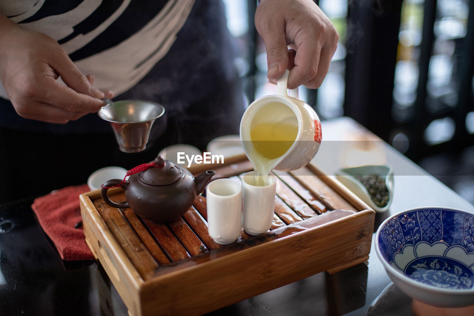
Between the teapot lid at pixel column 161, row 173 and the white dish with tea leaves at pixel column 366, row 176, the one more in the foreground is the teapot lid.
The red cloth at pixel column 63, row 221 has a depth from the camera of 804 millimetres.
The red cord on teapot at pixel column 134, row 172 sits 705 millimetres from the camera.
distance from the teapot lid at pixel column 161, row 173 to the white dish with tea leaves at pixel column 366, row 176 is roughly 317 millimetres
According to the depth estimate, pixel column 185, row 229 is 704 millimetres from the camera.
